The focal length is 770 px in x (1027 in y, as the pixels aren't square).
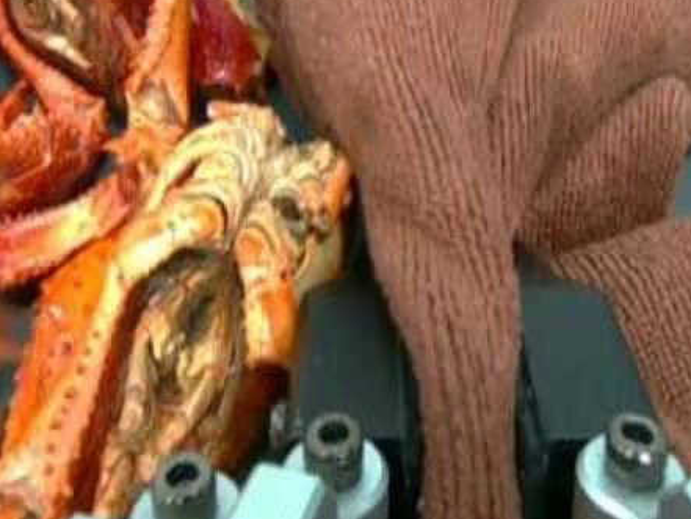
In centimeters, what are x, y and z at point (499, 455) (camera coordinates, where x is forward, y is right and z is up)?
(9.4, 1.9, -1.8)

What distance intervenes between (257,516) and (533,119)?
0.074 metres

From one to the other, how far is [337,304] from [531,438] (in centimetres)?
3.2

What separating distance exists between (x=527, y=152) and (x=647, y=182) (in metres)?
0.032

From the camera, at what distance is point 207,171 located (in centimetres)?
11.9

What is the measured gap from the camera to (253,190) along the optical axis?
118 mm

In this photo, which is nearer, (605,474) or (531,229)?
(605,474)

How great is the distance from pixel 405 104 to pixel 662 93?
59 millimetres

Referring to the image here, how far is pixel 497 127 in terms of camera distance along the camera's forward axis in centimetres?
12.3

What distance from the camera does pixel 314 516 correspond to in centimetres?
7.6

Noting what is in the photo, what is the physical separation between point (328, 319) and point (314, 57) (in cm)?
3.5

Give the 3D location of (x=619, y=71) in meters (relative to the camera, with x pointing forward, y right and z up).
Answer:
(0.137, 0.050, 0.026)

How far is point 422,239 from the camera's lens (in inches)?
4.14

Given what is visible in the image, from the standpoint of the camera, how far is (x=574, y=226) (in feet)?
0.447

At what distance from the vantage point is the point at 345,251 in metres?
0.120

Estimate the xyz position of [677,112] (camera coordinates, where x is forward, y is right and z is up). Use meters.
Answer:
(0.142, 0.063, 0.021)

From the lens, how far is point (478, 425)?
0.095 m

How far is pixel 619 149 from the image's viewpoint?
13.7 cm
